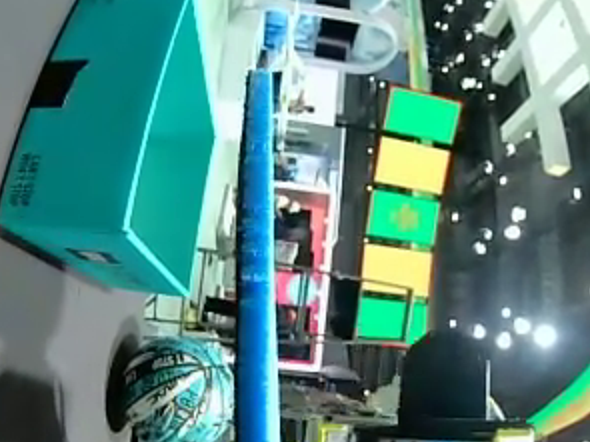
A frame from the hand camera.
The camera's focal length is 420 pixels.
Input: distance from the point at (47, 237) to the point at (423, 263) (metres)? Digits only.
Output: 7.300
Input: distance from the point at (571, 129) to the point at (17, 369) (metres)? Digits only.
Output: 6.468
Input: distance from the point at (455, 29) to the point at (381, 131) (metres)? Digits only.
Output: 3.391
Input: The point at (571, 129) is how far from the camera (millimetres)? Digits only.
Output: 5024
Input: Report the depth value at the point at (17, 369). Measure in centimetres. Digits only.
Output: 36.9
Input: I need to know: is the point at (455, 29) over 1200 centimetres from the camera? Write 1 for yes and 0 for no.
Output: 0
